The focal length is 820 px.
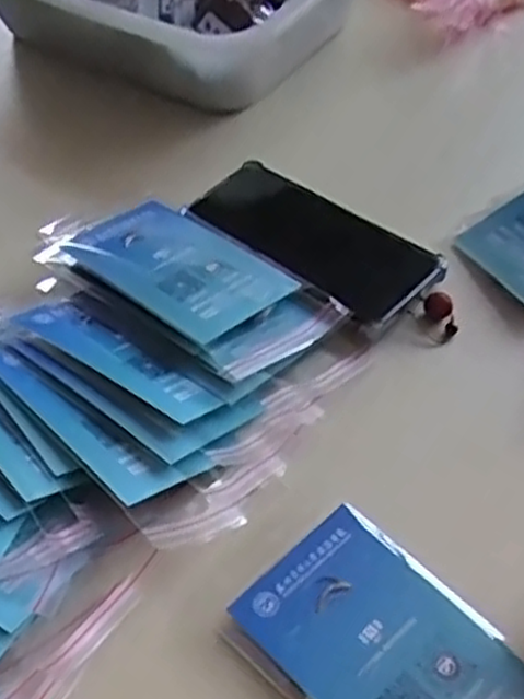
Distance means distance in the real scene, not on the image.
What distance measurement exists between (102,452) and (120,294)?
0.356ft

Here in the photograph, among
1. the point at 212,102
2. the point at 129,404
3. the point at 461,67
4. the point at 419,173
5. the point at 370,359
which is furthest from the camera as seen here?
the point at 419,173

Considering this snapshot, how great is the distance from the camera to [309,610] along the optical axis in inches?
14.61

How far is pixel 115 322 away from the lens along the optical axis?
1.558 ft

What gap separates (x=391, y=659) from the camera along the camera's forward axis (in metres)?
0.355

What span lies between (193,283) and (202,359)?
0.183ft

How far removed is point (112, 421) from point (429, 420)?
170 millimetres

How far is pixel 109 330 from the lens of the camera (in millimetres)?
474

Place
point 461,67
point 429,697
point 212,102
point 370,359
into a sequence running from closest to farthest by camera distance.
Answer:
1. point 429,697
2. point 370,359
3. point 212,102
4. point 461,67

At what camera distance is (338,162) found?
2.634ft

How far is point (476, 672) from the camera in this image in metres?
0.353

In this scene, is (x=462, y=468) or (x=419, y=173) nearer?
(x=462, y=468)

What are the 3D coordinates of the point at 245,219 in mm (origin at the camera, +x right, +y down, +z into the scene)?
(-11, -84, 540)

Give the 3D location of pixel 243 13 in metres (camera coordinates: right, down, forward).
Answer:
(-0.014, -0.234, 0.591)

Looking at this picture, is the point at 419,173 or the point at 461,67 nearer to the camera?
the point at 461,67

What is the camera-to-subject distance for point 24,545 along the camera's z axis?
0.370m

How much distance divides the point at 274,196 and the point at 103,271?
13.0cm

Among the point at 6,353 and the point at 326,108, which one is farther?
the point at 326,108

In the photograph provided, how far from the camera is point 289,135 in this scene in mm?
794

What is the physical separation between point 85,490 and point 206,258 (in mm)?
176

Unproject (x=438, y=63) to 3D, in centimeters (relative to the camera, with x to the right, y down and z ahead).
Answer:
(14.6, -23.7, 70.9)

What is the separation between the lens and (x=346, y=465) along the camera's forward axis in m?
0.447

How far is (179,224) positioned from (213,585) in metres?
0.240
